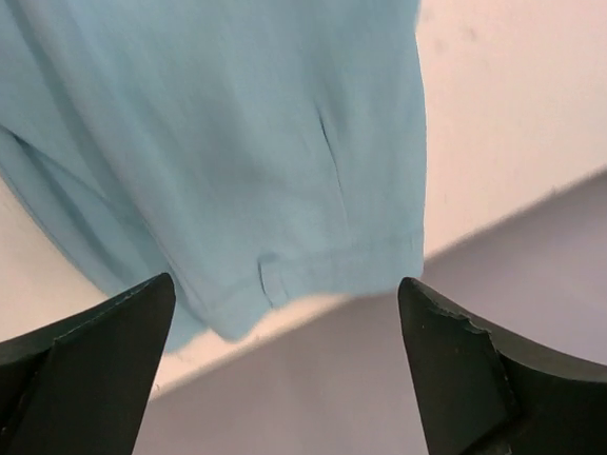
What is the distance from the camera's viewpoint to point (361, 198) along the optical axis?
0.29 m

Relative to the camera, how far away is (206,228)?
0.25 m

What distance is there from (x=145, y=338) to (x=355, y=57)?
18.9cm

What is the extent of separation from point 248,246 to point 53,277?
11.6cm

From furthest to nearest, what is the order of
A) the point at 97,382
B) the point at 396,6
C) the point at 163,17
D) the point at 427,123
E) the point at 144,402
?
1. the point at 427,123
2. the point at 396,6
3. the point at 163,17
4. the point at 144,402
5. the point at 97,382

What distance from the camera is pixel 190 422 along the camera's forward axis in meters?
0.31

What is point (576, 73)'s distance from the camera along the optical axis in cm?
32.6

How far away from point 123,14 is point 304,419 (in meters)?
0.27

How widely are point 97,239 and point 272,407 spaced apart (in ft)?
0.58

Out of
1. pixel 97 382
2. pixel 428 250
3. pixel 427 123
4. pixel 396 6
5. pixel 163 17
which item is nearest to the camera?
pixel 97 382

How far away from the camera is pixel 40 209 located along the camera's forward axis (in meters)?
0.21

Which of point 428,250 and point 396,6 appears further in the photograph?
point 428,250

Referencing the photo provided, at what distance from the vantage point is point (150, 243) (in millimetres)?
249

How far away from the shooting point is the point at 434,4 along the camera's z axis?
25.3 cm

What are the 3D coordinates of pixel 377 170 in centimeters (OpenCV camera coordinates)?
(5.0, -3.9, 28.0)

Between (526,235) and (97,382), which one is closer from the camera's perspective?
(97,382)

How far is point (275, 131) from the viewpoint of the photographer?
0.24m

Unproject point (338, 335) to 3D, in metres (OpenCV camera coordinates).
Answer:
(0.029, 0.090, 0.342)

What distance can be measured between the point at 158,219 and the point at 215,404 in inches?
6.55

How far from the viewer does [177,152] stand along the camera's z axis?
8.85 inches

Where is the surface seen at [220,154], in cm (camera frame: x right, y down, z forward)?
(-4.7, -4.1, 23.4)

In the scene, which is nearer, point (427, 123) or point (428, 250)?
point (427, 123)

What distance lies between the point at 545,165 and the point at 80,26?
0.36m
